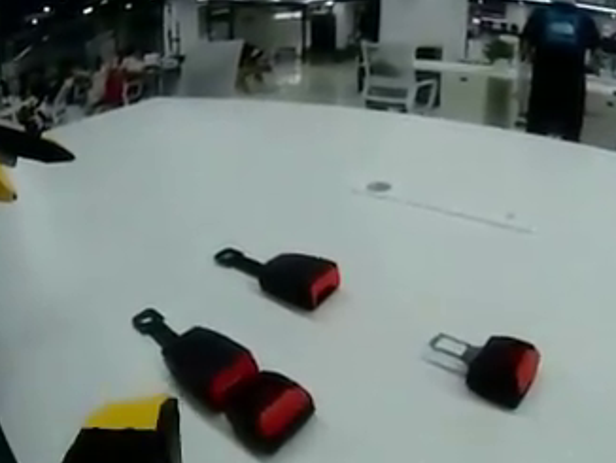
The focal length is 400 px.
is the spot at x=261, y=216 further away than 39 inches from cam No.
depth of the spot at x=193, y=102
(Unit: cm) 165.6 centimeters from the camera.
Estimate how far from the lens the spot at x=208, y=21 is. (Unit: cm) About 602.6 centimeters.
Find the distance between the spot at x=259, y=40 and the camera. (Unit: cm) About 600.3 centimeters.
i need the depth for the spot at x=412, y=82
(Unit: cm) It's 305.6 centimeters away.
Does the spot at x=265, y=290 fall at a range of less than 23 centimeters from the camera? No.
